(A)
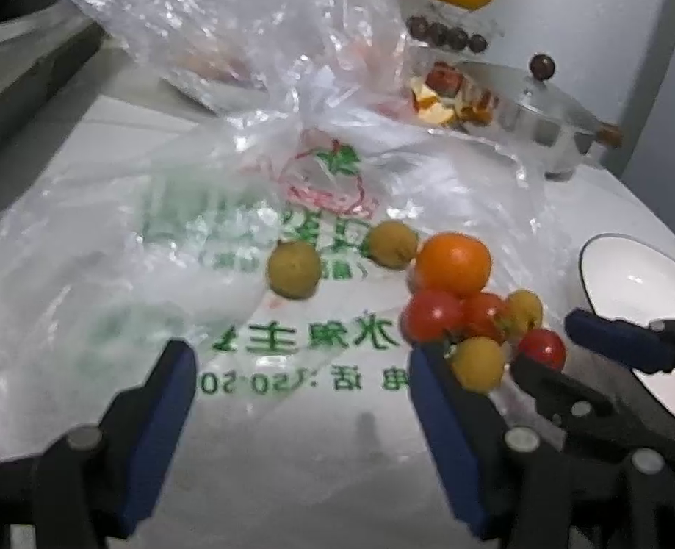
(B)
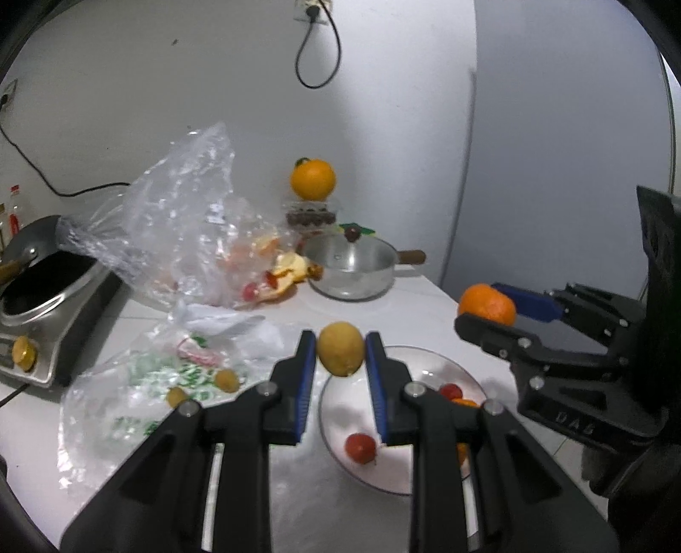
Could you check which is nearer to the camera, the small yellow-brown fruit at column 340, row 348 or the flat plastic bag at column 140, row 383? small yellow-brown fruit
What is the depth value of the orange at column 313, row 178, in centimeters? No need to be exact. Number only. 49
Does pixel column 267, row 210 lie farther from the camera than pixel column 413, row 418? yes
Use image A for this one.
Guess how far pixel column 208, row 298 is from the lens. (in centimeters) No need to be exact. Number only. 20
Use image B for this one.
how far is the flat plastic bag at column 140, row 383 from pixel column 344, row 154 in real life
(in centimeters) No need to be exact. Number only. 64
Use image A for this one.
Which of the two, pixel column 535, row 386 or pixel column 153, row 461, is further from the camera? pixel column 535, row 386
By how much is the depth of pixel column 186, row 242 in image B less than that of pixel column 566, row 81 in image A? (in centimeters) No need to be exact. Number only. 39
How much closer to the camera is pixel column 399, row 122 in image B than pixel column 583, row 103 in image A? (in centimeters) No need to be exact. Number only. 12
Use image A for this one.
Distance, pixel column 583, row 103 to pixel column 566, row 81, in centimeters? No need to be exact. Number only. 7
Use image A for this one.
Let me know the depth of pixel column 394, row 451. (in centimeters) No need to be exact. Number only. 16
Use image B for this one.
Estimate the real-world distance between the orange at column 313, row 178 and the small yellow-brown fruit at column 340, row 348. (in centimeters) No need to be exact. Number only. 45
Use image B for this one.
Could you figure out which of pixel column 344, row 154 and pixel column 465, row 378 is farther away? pixel column 344, row 154
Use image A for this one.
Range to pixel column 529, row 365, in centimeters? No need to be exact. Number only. 17
